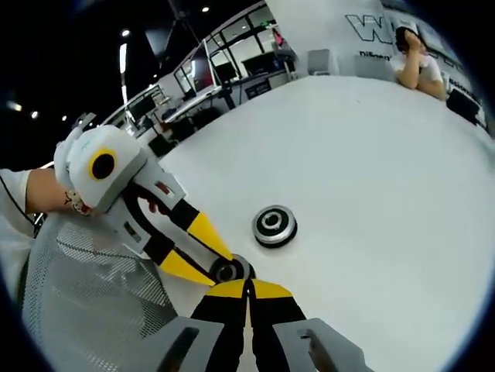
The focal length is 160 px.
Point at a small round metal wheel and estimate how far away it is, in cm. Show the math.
Pixel: (274, 224)
Endpoints: (254, 236), (294, 217)
Size in pixels = sqrt((294 - 254)^2 + (236 - 217)^2) = 44 px
Actual size: about 4.2 cm
Depth = focal length * actual size / size in pixels = 160 * 4.2 / 44 = 15.3 cm
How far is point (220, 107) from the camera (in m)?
2.18
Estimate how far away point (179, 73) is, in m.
3.72
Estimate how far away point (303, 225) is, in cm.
16.0
